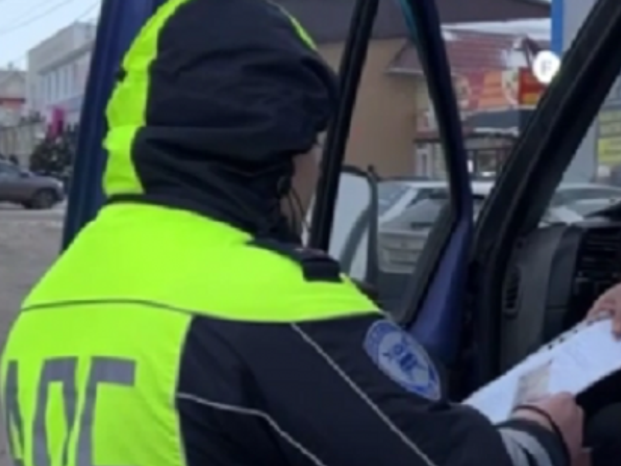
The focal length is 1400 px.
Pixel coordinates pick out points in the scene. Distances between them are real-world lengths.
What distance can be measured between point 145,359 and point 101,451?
134mm

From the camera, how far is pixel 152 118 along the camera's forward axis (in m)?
1.77

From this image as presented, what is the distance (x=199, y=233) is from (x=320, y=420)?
0.93ft

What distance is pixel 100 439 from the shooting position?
169 cm

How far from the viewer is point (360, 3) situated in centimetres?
297

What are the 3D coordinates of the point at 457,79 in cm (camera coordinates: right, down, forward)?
(35, -37, 335)

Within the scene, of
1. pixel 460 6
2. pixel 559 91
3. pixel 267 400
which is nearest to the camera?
pixel 267 400

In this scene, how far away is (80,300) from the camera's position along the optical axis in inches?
70.0

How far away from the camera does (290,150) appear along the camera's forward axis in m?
1.75

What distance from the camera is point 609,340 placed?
208cm

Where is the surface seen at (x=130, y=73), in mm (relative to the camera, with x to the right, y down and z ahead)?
(-228, -203, 1811)

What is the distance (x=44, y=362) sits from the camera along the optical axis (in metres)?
1.80

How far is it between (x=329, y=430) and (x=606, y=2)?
121 cm

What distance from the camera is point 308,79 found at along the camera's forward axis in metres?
1.77

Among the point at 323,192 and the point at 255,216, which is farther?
the point at 323,192

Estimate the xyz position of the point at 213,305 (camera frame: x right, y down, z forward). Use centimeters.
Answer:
(-11, 8, 162)

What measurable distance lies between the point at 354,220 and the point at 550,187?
53 centimetres

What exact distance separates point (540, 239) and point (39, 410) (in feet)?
4.08

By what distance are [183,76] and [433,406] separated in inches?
19.9

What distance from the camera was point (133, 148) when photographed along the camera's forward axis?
1.78 m

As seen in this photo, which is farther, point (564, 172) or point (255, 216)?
point (564, 172)

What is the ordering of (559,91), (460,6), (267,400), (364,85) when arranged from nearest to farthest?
1. (267,400)
2. (559,91)
3. (364,85)
4. (460,6)
